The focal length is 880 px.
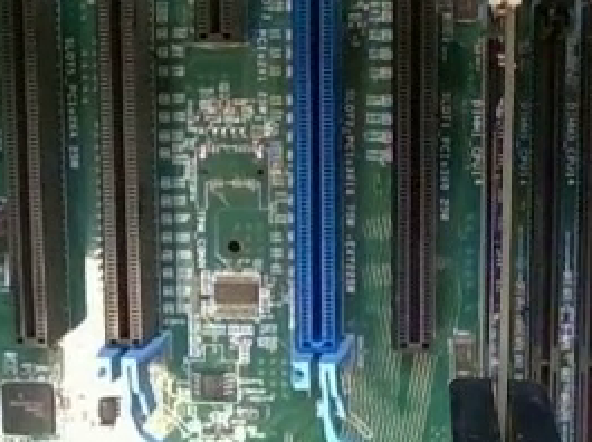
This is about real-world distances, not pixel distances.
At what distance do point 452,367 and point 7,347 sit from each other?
100mm

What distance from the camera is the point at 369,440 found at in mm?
202

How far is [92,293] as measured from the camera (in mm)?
206

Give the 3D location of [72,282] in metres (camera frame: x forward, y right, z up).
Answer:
(0.206, -0.049, -0.013)

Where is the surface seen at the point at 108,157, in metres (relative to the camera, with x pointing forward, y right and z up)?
(0.194, -0.039, 0.014)

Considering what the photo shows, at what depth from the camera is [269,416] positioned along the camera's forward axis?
20.4 centimetres

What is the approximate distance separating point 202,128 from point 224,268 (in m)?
0.031

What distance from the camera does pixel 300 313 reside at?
0.618 ft

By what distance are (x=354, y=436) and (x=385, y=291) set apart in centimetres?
3.4

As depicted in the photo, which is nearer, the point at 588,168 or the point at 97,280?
the point at 588,168

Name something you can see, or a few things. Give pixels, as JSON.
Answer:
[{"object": "ram", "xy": [508, 264]}]

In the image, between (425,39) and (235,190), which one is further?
(235,190)

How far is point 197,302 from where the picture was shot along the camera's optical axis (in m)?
0.203

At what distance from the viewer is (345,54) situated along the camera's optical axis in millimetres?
187

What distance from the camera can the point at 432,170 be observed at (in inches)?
7.25

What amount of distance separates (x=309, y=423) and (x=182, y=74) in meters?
0.082

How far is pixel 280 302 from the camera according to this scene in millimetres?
200
